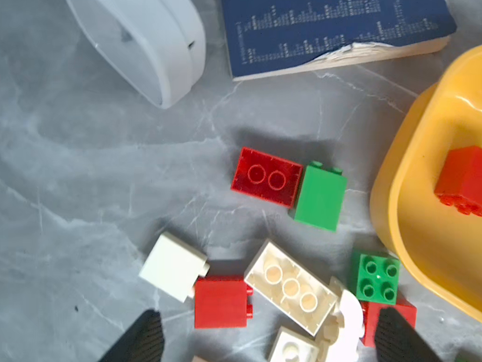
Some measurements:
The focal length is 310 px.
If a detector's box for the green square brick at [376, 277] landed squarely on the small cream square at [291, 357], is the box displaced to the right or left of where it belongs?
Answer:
left
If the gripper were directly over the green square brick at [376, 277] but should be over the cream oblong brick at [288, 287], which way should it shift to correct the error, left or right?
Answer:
left
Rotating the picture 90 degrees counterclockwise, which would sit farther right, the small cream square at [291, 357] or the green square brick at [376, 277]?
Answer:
the small cream square
